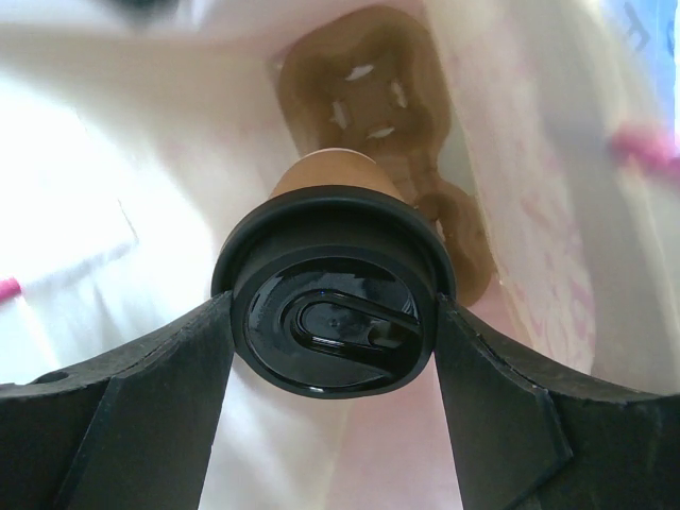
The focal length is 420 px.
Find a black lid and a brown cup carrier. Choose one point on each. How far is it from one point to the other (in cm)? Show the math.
Black lid: pixel (336, 271), depth ≈ 13.1 cm
Brown cup carrier: pixel (362, 89), depth ≈ 27.8 cm
Difference across the image ≈ 11.6 cm
Depth difference = 27.8 − 13.1 = 14.7 cm
Straight-line distance = √(difference across the image² + depth difference²) = √(11.6² + 14.7²) = 18.7 cm
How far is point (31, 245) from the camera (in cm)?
25.7
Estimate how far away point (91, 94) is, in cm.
26.2
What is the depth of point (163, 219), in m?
0.289
